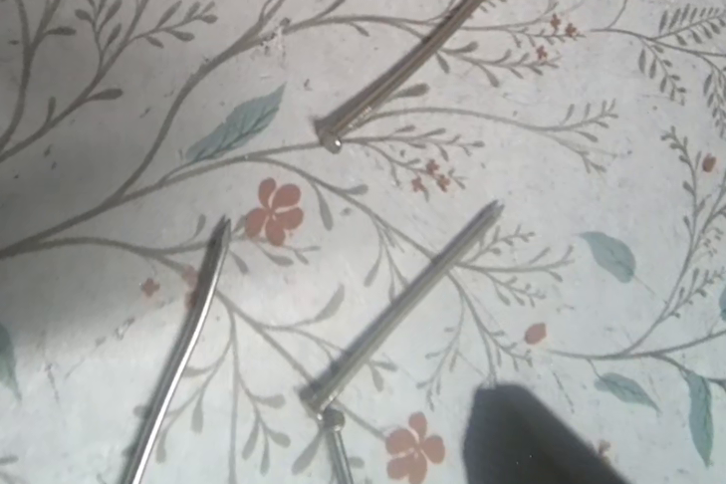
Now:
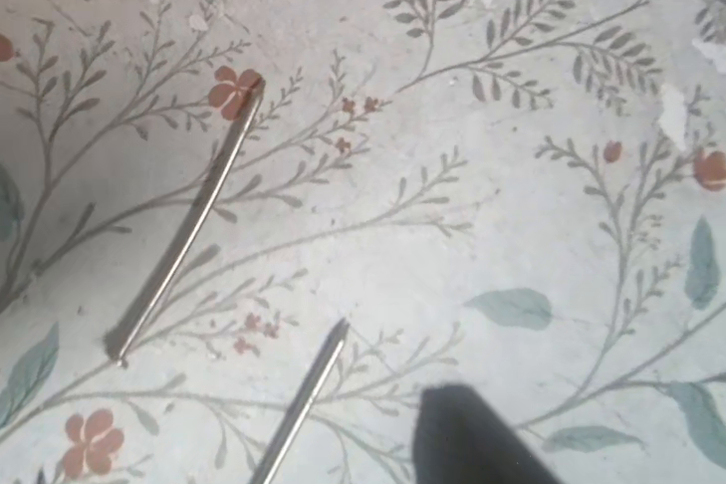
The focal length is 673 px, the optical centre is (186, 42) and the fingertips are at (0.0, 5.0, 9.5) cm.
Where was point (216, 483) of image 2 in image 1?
[360, 298]
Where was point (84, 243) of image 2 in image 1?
[329, 25]
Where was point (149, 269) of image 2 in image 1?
[371, 78]
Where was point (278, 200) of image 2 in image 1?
[483, 72]
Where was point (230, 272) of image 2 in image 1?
[430, 115]
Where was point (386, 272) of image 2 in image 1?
[537, 177]
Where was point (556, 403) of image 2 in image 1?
[614, 350]
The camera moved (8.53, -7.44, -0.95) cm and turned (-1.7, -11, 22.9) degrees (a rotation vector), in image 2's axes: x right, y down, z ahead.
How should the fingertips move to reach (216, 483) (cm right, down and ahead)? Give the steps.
Same point in image 1: (360, 298)
Lens distortion: small
With the camera's turn undone = (360, 298) rotated by (1.7, 11, -22.9) degrees = (593, 176)
Disparity in x = 593 - 216 = 377 px
Pixels from centre = 593 - 186 = 407 px
Depth = (focal length * move right - pixels from centre * move ahead) / disparity = (673 * 8.53 - 407 * (-0.95)) / 377 = (5740.69 - (-386.65)) / 377 = 6127.34 / 377 = 16.3 cm
Right of the camera ~ 0.7 cm
Down from the camera ~ 10.0 cm
Offset = (right, down, depth) - fingertips = (0.7, 10.0, 16.3) - (0.0, 5.0, 9.5) = (0.7, 5.0, 6.8) cm
Would the fingertips close on that exact spot? no
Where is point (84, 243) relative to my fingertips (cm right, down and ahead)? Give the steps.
Same point in image 1: (329, 25)
Lens distortion: small
With the camera's turn undone = (329, 25) rotated by (1.7, 11, -22.9) degrees = (445, -80)
Disparity in x = 445 - 84 = 361 px
Pixels from centre = 445 - 186 = 259 px
Depth = (focal length * move right - pixels from centre * move ahead) / disparity = (673 * 8.53 - 259 * (-0.95)) / 361 = (5740.69 - (-246.05)) / 361 = 5986.74 / 361 = 16.6 cm
Right of the camera ~ -2.5 cm
Down from the camera ~ 4.6 cm
Offset = (right, down, depth) - fingertips = (-2.5, 4.6, 16.6) - (0.0, 5.0, 9.5) = (-2.5, -0.4, 7.1) cm
Would the fingertips close on that exact spot? no
